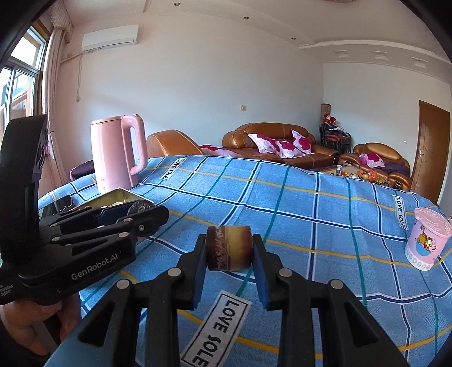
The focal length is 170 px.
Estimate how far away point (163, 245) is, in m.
0.244
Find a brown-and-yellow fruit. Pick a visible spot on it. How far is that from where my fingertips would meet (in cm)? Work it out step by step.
Where the fingertips would meet: pixel (229, 242), depth ≈ 12.9 cm
Brown-and-yellow fruit: pixel (229, 247), depth ≈ 10.7 cm
Forward = object depth − fingertip depth = 10.7 − 12.9 = -2.2 cm
Right of the fingertips ≈ 0.0 cm
Down from the fingertips ≈ -0.3 cm
Distance = √(forward² + right² + down²) = √((-2.2)² + 0.0² + (-0.3)²) = 2.2 cm
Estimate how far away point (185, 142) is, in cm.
125.3
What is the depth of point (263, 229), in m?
0.283
